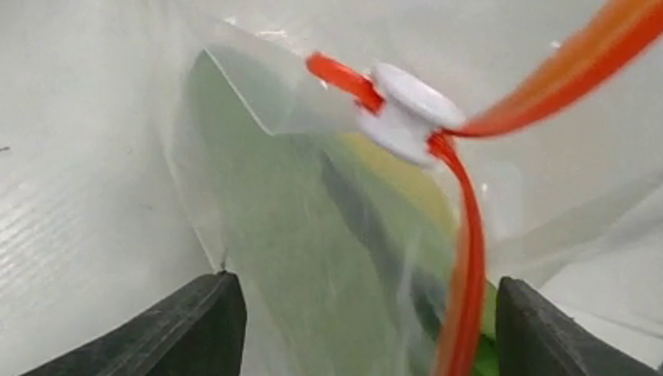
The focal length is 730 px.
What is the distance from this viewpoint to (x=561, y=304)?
0.403 m

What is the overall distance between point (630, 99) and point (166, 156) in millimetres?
295

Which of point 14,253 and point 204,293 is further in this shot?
point 14,253

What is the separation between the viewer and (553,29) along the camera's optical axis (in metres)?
0.427

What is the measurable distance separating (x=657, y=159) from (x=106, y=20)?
33.8 cm

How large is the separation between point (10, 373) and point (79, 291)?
4.0 centimetres

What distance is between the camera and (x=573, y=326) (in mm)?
109

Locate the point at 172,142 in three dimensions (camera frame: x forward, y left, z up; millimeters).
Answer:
(330, 70, 20)

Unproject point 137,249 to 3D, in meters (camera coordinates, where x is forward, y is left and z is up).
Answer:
(0.316, 0.082, -0.027)

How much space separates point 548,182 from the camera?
16.25 inches

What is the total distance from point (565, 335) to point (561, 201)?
0.326m

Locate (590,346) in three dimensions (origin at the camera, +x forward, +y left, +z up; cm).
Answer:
(9.9, -3.7, -2.2)

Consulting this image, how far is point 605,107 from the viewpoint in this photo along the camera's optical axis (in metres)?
0.441

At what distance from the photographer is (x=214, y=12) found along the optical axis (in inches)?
13.73

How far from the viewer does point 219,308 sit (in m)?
0.134

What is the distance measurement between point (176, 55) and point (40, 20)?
0.057 metres

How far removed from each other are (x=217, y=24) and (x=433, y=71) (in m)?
0.116

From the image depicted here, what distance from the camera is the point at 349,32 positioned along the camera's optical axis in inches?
14.69

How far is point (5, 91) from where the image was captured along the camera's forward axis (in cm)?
30.8
